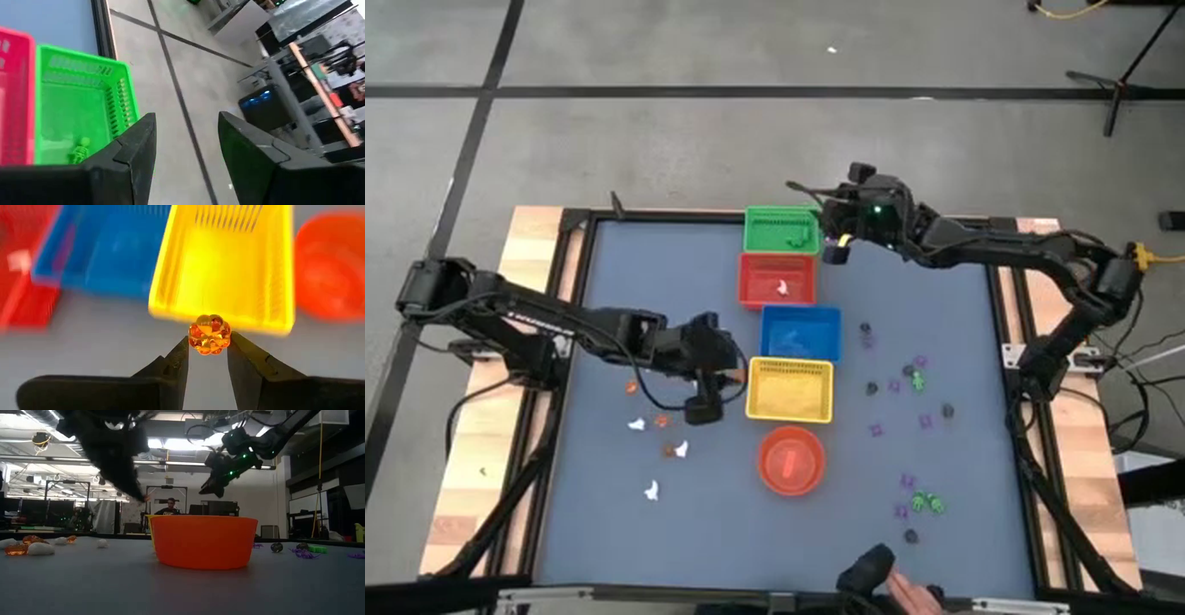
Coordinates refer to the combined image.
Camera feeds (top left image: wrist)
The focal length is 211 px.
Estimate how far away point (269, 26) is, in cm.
412.1
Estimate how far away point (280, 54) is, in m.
2.613
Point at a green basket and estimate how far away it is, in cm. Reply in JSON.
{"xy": [79, 112], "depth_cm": 26.7}
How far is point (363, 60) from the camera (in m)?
2.217
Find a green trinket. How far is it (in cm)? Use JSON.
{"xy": [79, 149], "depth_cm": 23.6}
